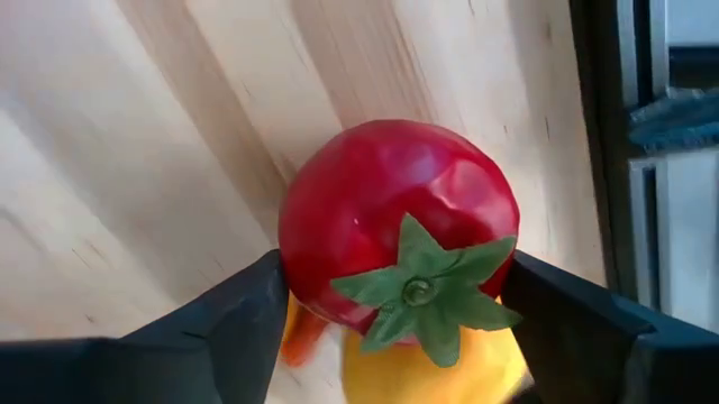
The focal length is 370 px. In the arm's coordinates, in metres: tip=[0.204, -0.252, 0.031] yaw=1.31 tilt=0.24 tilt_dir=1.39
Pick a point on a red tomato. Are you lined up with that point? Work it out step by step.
Red tomato: pixel (400, 229)
Spot straight below the gripper: (400, 264)
Offset right in the picture ≈ -0.008 m
Offset up in the picture ≈ 0.021 m
Picture right, in the arm's axes = (cos(yaw), sin(yaw)) = (cos(1.31), sin(1.31)) = (0.258, 0.966)
Picture up, in the arm's axes = (-sin(yaw), cos(yaw)) = (-0.966, 0.258)
Move = offset right * picture right + offset up * picture up = -0.008 * (0.258, 0.966) + 0.021 * (-0.966, 0.258) = (-0.022, -0.002) m
New position = tip + move = (0.204, -0.252) + (-0.022, -0.002) = (0.182, -0.254) m
Distance to move = sqrt((-0.022)^2 + (-0.002)^2) = 0.022 m
Lined up (within 0.02 m)? 0.022 >= 0.02, so no
